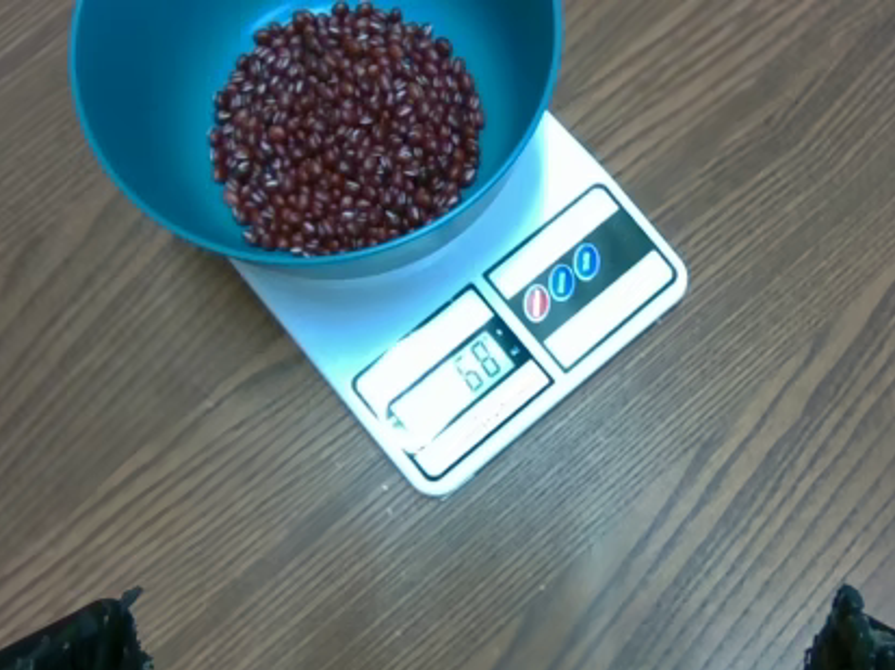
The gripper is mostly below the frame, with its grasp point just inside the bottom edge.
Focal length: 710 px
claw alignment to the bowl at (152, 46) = 12.8 centimetres left / 7.3 centimetres up
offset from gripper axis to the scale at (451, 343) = 1.4 centimetres left / 4.1 centimetres down
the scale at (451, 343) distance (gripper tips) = 21.2 centimetres
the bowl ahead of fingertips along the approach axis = 23.0 centimetres
